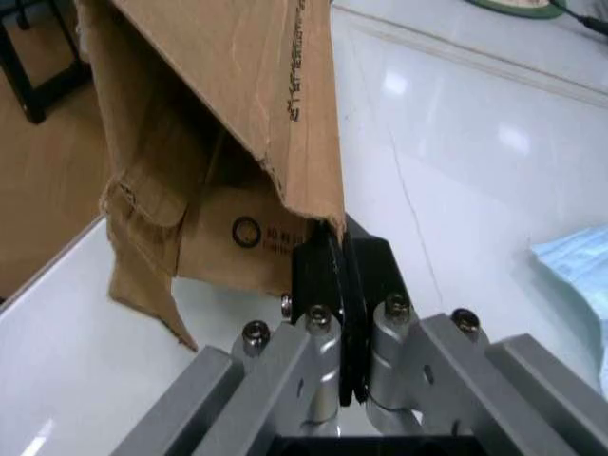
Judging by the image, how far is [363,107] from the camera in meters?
0.229

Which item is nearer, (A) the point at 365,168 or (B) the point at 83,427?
(B) the point at 83,427

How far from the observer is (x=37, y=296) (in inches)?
5.02

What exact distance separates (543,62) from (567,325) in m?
0.251

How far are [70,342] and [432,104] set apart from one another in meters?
0.252

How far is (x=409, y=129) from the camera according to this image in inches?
8.65

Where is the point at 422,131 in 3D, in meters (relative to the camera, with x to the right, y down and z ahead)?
(0.086, -0.053, 0.220)

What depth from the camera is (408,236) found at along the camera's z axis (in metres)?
0.167

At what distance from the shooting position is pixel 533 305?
15.2 centimetres

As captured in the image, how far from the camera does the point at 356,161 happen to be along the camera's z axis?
0.642ft

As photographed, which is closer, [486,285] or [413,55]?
[486,285]

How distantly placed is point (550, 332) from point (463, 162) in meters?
0.094

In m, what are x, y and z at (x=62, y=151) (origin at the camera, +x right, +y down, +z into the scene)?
(-0.998, -0.243, 1.268)

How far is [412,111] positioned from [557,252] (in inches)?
4.53

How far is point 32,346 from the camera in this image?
11.7cm

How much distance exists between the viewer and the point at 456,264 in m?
0.161

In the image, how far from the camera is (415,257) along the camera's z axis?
16.0 cm

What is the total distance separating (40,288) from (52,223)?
122.5cm

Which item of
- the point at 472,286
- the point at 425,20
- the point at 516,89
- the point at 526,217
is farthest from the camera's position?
the point at 425,20

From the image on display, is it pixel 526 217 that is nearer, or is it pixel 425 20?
pixel 526 217

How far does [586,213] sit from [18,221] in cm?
146.7

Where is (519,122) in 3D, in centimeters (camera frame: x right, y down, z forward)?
(17.2, -6.4, 24.1)

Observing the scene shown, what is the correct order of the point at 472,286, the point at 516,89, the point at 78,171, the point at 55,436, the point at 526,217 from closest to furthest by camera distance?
the point at 55,436
the point at 472,286
the point at 526,217
the point at 516,89
the point at 78,171
